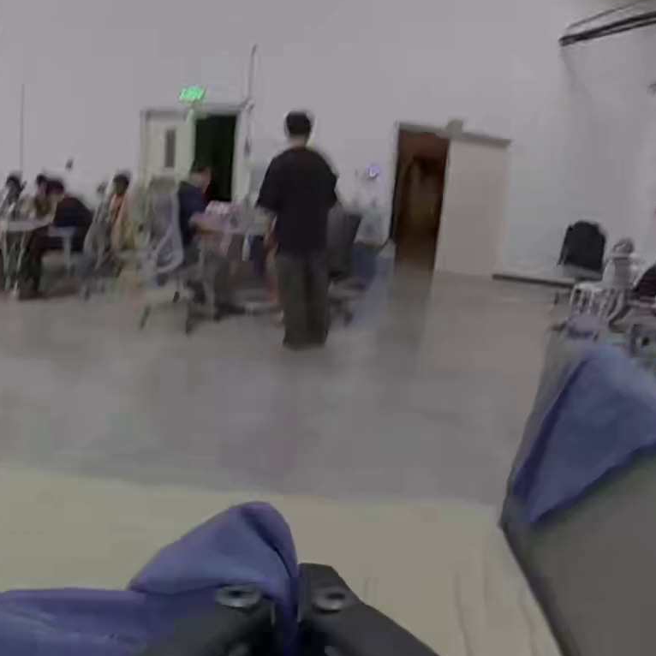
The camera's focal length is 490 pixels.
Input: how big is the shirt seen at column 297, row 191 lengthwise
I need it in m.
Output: 0.752m
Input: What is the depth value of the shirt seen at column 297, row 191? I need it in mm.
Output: 3212mm
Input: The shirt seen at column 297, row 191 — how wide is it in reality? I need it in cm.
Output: 49.8cm
